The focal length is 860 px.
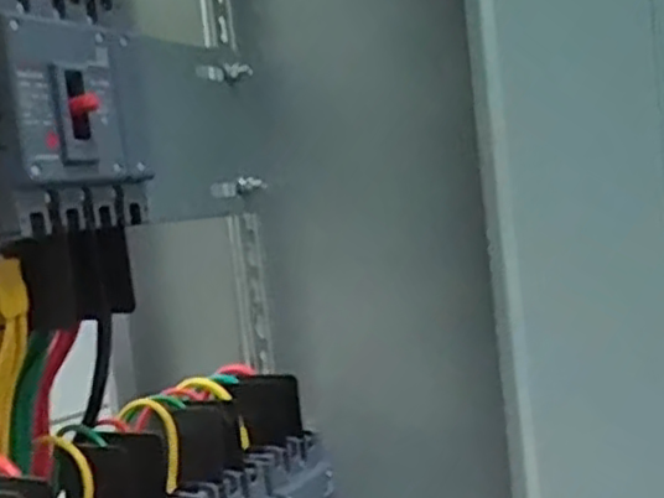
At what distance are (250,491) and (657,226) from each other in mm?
642

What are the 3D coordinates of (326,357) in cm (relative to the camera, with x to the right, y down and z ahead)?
(-0.5, 9.6, 75.5)

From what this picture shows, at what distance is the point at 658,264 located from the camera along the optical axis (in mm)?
1070

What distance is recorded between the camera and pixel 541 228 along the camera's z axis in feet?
3.561

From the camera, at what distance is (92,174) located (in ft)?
1.432

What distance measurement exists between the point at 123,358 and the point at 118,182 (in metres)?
0.369

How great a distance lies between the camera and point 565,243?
3.570 ft

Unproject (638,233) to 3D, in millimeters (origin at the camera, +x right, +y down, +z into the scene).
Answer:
(351, -16, 1023)

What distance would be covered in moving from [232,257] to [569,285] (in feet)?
1.979

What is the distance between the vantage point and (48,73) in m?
0.417

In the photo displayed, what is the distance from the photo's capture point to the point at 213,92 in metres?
0.678

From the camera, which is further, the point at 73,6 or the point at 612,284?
the point at 612,284

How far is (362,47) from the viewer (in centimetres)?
65.7

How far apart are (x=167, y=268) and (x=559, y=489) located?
0.939 meters

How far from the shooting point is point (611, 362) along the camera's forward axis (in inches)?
48.31

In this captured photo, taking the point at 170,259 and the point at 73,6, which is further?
the point at 170,259

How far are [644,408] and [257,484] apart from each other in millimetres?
885

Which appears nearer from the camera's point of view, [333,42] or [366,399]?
[333,42]

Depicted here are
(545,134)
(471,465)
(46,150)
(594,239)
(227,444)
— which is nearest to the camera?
(46,150)

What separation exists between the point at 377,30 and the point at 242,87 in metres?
0.116

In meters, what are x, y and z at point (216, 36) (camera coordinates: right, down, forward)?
(-0.094, -0.171, 0.693)

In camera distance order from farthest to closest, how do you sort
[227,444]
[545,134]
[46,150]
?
[545,134] → [227,444] → [46,150]

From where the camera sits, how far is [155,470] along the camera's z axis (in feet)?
1.575
